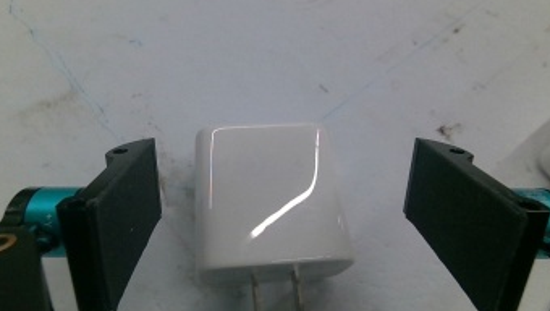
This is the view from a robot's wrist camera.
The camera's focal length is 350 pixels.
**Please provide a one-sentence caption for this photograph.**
A white power adapter with two metal prongs lies on a scuffed pale surface between two black gripper jaws.

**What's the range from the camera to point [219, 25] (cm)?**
18.6 centimetres

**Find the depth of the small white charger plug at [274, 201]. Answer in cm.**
10.9 centimetres

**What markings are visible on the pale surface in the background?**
Faint blue lines and dark smudges

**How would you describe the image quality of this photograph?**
Slightly soft and grainy

